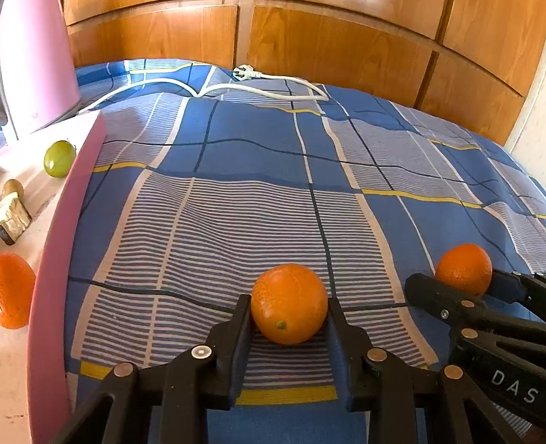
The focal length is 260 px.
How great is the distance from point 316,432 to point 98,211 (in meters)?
0.183

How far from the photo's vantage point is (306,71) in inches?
16.73

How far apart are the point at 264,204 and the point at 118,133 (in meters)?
0.192

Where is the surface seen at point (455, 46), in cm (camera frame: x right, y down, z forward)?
(37.7, -38.2, 35.5)

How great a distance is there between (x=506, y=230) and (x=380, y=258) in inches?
7.05

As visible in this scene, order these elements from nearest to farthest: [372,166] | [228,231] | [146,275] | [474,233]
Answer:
[146,275]
[228,231]
[474,233]
[372,166]

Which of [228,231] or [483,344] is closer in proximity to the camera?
[483,344]

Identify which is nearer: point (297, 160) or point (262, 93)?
point (297, 160)

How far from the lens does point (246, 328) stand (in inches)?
3.66

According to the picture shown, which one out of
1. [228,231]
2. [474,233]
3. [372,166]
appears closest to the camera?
[228,231]

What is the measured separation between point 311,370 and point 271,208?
110 millimetres

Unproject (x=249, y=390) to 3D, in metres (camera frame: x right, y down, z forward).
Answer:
(-0.011, 0.069, 0.091)

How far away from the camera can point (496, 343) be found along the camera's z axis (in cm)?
6.0

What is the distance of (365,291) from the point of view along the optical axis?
13.5 centimetres

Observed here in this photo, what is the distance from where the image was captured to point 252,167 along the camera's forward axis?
21.2cm

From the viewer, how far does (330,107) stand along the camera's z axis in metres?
0.335

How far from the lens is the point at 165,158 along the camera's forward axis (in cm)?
20.8

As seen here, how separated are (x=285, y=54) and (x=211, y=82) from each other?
153mm

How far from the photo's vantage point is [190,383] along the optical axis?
6.1cm

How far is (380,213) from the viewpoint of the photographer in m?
0.191

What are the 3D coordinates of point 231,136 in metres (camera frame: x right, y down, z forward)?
(-0.041, -0.084, 0.245)

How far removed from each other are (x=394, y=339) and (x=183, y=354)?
100 millimetres

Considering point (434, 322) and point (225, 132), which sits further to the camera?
point (225, 132)
